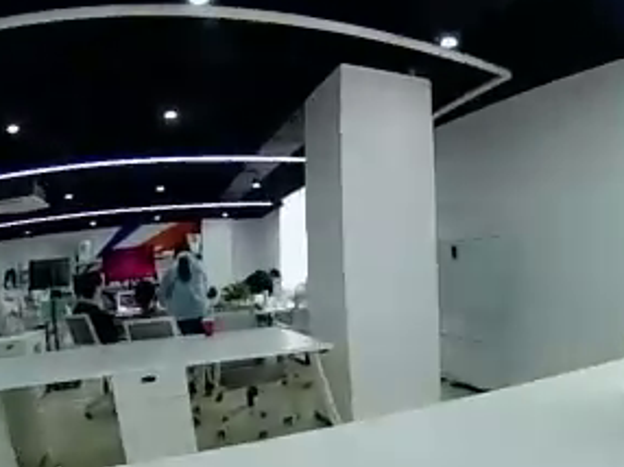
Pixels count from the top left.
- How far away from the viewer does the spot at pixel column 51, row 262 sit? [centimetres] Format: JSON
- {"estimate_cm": 498.2}
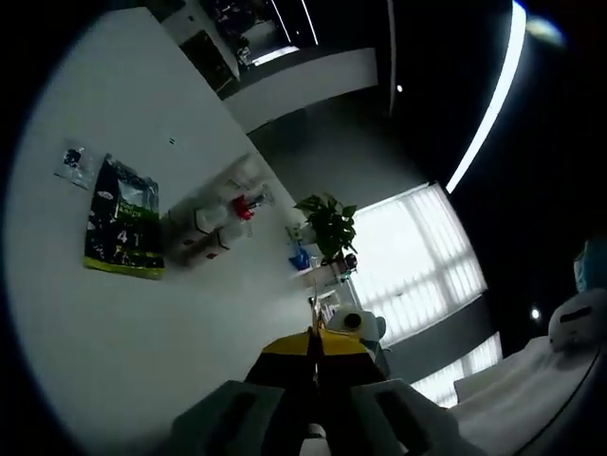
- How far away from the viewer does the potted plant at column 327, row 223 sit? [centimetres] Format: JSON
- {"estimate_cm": 102.7}
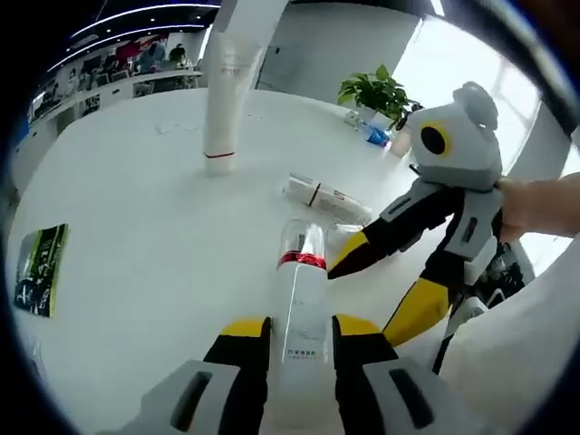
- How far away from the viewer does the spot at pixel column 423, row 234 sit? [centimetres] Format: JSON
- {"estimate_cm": 32.6}
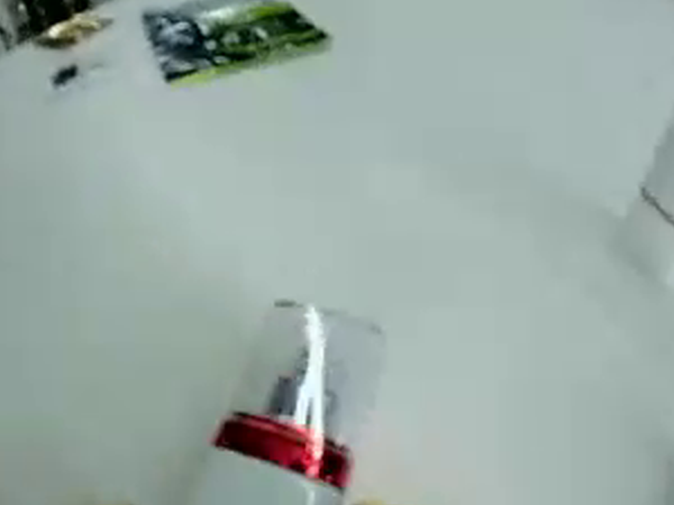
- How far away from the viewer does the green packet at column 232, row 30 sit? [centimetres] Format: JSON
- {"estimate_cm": 32.7}
